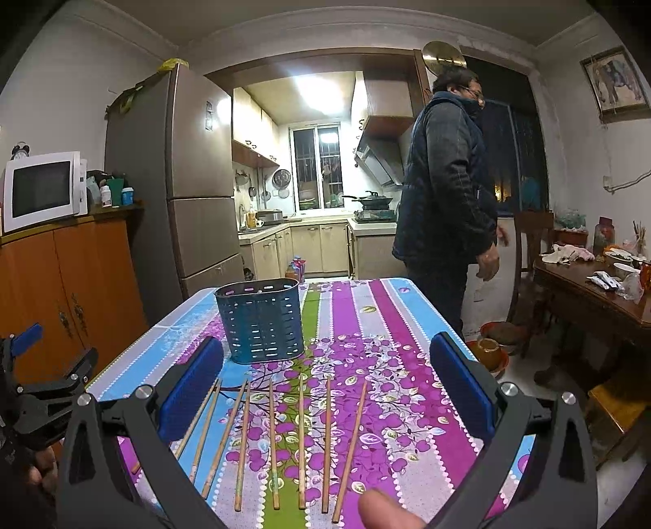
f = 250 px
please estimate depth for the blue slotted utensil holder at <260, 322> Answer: 0.419 m
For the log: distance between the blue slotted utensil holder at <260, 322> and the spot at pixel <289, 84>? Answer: 2.644 m
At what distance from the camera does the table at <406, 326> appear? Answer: 0.535 m
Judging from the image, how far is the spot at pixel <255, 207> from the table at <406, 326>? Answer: 3.287 m
